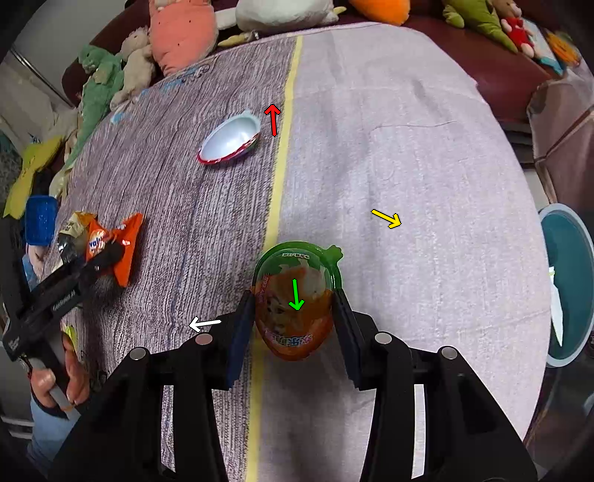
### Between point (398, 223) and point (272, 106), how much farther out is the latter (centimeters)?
About 8.0 centimetres.

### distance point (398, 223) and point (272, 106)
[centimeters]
About 19.6 centimetres.

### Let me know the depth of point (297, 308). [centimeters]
About 10.1 centimetres.

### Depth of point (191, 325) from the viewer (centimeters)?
About 17.0 centimetres.

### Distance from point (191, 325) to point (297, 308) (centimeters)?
About 11.8 centimetres.

